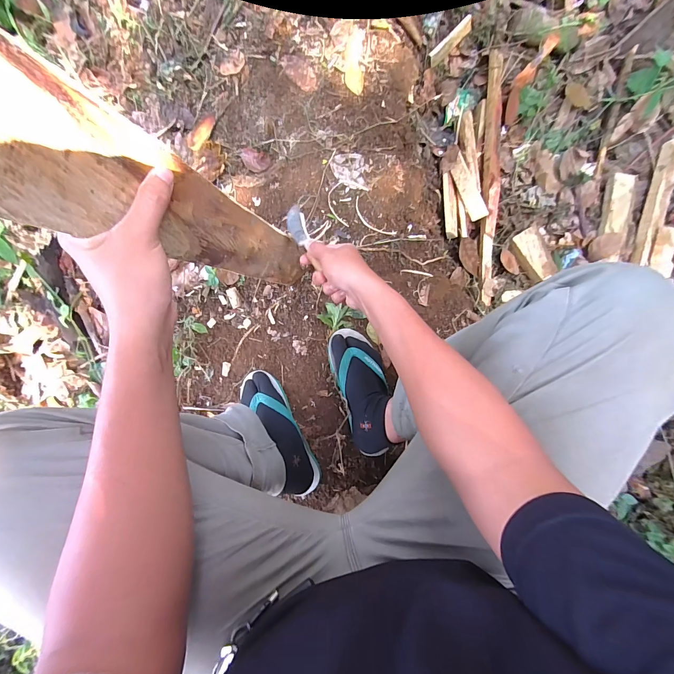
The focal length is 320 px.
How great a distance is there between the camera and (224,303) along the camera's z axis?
0.715 m

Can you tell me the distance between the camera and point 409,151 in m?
0.786

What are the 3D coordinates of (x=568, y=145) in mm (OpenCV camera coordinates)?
(642, -532, 905)

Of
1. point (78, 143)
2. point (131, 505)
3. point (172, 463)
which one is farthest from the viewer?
point (172, 463)

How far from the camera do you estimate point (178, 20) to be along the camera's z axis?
2.426 feet

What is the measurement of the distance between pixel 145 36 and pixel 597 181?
122.0cm

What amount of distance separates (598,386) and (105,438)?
40.9cm

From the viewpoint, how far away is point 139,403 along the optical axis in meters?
0.253

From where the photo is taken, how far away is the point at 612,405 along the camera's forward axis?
0.279 m

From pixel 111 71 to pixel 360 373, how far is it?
93.1 centimetres

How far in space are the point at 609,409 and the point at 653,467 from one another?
92.1 cm

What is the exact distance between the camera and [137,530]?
0.243 metres

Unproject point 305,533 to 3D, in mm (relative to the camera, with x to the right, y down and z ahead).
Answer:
(-37, 233, 376)

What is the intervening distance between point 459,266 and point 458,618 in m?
0.744

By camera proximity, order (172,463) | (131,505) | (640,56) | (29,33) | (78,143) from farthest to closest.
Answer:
(640,56) > (29,33) > (172,463) > (131,505) > (78,143)

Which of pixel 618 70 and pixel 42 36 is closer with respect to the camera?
pixel 42 36

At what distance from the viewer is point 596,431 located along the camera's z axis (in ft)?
0.935

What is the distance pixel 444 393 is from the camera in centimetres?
31.5

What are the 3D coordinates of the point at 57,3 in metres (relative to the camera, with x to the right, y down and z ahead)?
(-0.652, -0.775, 0.754)

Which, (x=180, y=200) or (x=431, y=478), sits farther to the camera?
(x=431, y=478)

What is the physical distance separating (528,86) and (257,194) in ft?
2.560

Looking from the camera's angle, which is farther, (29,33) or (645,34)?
(645,34)

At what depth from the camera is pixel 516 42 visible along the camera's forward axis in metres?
0.864
